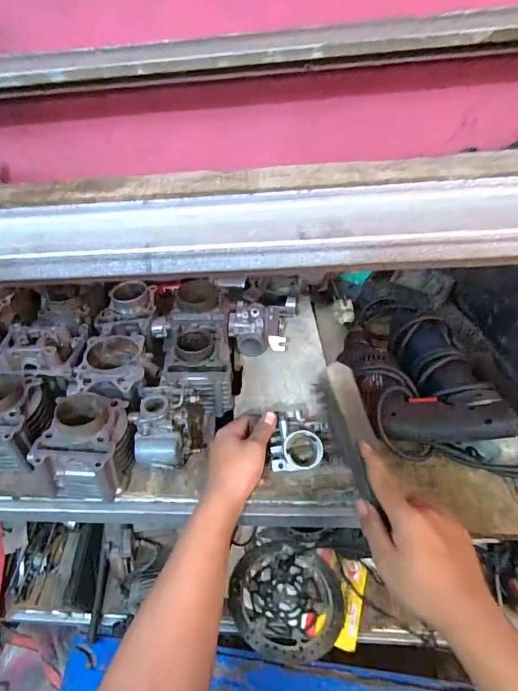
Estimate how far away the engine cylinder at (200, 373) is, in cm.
64.2
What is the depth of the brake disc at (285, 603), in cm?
95.8
